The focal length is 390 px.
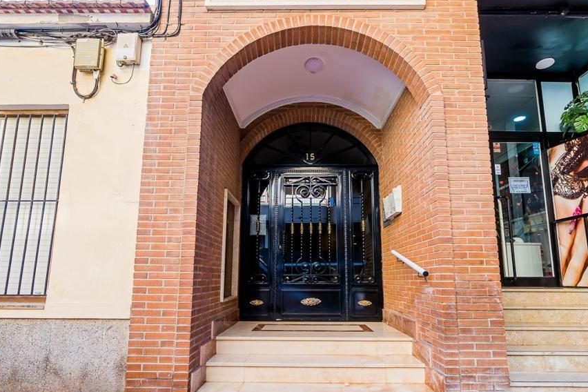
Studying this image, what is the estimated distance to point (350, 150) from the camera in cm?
592

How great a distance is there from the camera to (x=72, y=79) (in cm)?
390

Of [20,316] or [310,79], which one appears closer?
[20,316]

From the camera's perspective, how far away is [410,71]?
3751 mm

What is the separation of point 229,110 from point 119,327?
2720 mm

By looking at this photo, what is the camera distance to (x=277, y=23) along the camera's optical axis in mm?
3819

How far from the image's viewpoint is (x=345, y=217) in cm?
573

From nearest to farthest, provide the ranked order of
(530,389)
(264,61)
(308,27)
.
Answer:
(530,389)
(308,27)
(264,61)

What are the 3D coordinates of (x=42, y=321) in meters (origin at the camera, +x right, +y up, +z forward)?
(-2.21, -1.10, 3.60)

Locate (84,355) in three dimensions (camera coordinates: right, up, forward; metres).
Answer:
(-1.82, -1.38, 3.54)

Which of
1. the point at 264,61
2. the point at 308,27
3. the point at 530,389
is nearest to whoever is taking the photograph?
the point at 530,389

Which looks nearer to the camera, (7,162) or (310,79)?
(7,162)

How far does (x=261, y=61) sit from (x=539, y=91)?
14.2ft

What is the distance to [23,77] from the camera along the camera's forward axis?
3.96 meters

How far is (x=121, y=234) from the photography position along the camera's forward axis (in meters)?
3.66

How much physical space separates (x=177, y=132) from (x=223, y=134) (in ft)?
3.34

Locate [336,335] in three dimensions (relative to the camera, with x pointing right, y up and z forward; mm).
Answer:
(480, -1553, 4419)

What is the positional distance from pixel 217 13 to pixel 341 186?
9.68 feet

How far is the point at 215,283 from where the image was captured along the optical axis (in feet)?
14.4

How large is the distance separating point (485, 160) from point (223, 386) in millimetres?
3141

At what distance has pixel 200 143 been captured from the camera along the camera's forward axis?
12.3 ft

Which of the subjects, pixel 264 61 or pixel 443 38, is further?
pixel 264 61

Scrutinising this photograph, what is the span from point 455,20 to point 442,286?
2.57 metres
